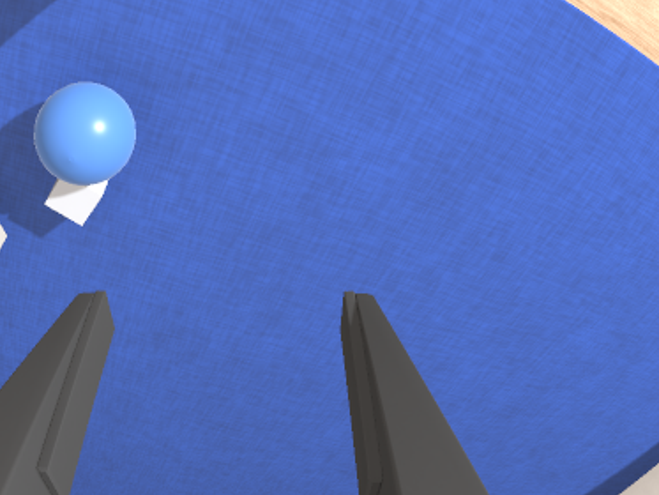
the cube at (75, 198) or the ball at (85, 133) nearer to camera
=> the ball
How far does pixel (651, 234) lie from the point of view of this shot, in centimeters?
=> approx. 49.8cm
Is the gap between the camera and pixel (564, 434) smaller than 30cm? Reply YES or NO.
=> NO
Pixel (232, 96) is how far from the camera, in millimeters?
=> approx. 370mm
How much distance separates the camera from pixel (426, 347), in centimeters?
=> approx. 54.9cm
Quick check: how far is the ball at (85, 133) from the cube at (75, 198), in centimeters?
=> approx. 7.7cm
